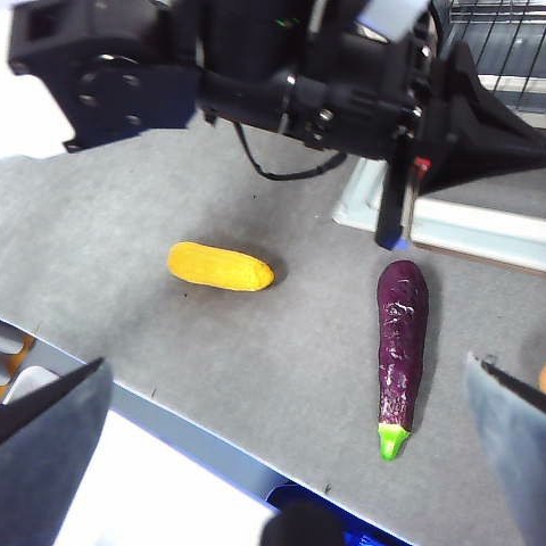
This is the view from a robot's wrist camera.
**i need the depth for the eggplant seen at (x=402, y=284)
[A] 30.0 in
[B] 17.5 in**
B

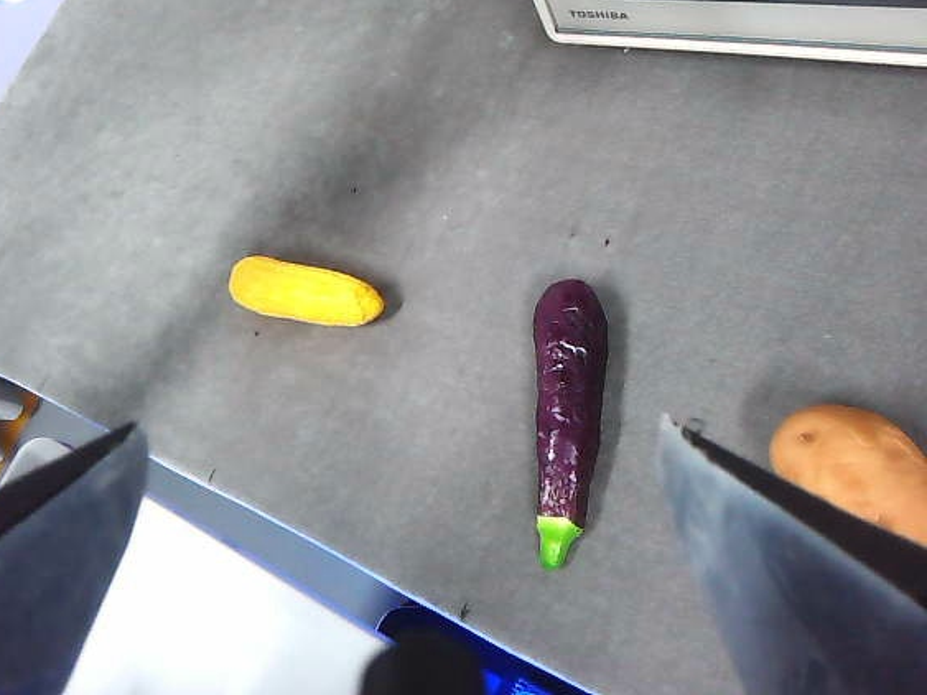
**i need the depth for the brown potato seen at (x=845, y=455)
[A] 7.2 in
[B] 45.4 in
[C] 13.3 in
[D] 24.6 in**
C

